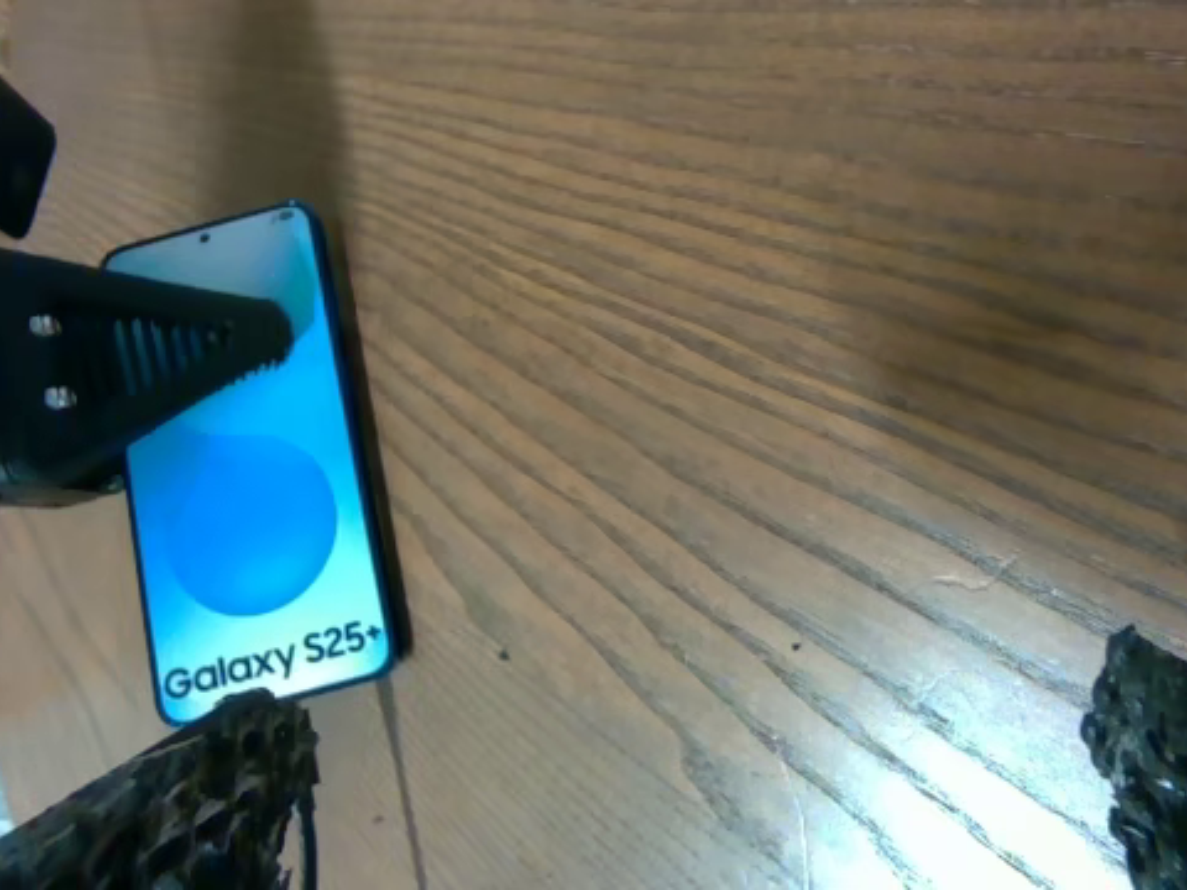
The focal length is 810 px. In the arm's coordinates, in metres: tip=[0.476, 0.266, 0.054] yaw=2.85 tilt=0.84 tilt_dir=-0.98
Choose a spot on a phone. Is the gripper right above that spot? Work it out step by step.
Phone: at (265, 577)
Where the gripper would land: (892, 655)
Error right in the picture ≈ -0.197 m
Error up in the picture ≈ 0.000 m
Picture right, in the arm's axes = (cos(yaw), sin(yaw)) = (cos(2.85), sin(2.85)) = (-0.958, 0.287)
Picture up, in the arm's axes = (-sin(yaw), cos(yaw)) = (-0.287, -0.958)
Move = error right × picture right + error up × picture up = -0.197 × (-0.958, 0.287) + 0.000 × (-0.287, -0.958) = (0.189, -0.057) m
New position = tip + move = (0.476, 0.266) + (0.189, -0.057) = (0.665, 0.209) m
Length of the move = √(0.189² + (-0.057)²) = 0.197 m
Lined up (within 0.02 m)? 0.197 ≥ 0.02, so no
